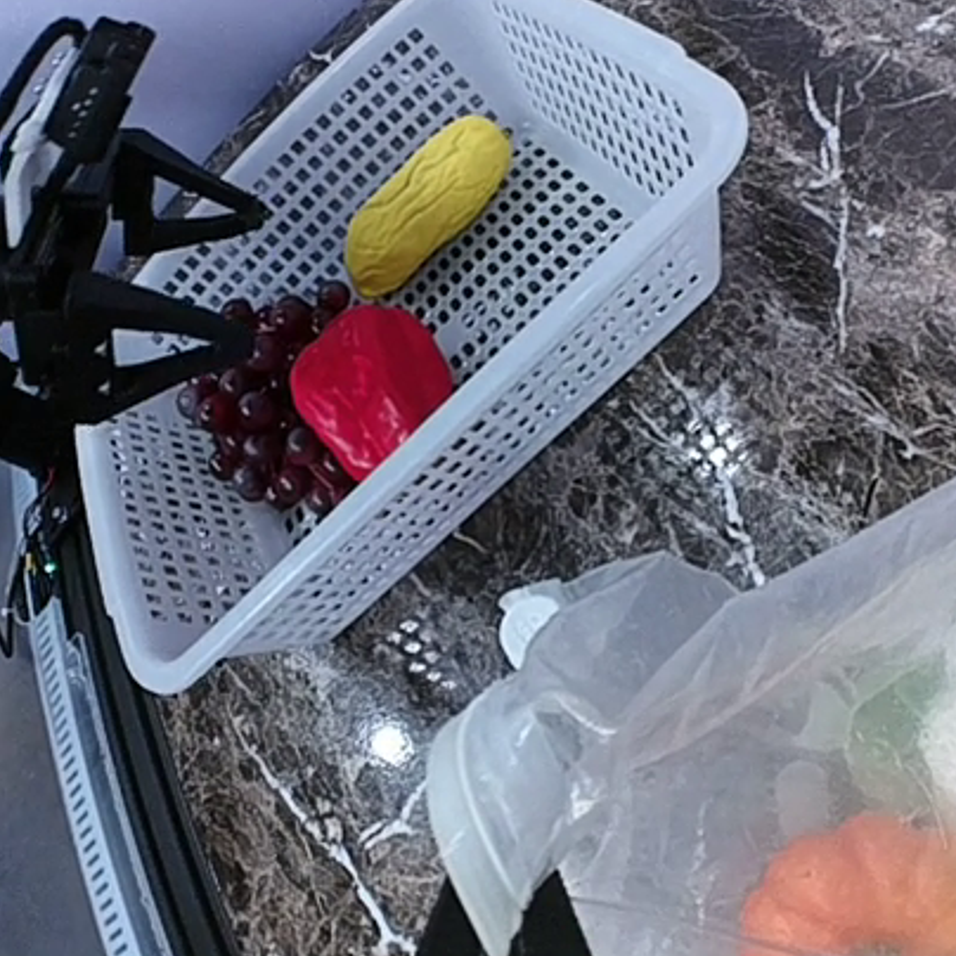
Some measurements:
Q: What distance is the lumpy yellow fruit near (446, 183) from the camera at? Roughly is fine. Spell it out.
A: Forty-two centimetres
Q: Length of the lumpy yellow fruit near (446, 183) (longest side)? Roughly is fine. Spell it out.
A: Twelve centimetres
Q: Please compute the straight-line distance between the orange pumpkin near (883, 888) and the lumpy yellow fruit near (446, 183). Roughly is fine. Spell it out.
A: Thirty-eight centimetres
